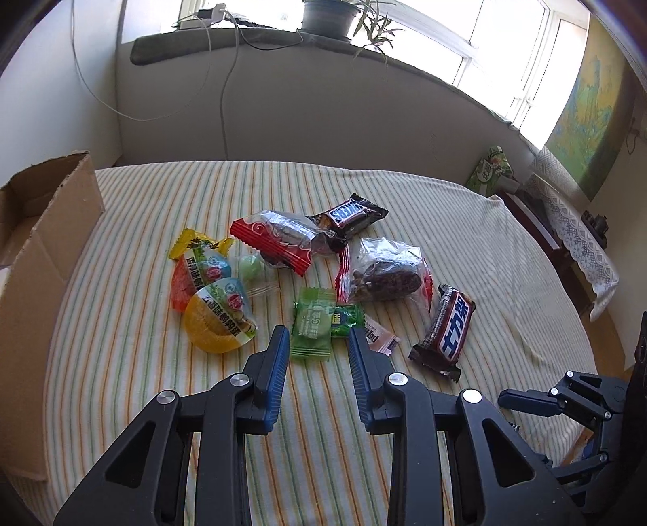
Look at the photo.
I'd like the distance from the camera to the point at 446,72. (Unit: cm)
105.5 cm.

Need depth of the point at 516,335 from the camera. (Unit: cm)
17.8 cm.

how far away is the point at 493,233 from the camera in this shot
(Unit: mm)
302 mm.

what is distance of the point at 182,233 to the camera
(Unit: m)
0.168 m.

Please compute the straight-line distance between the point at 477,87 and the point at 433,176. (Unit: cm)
120.4 cm.

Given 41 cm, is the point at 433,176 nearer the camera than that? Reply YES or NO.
NO.

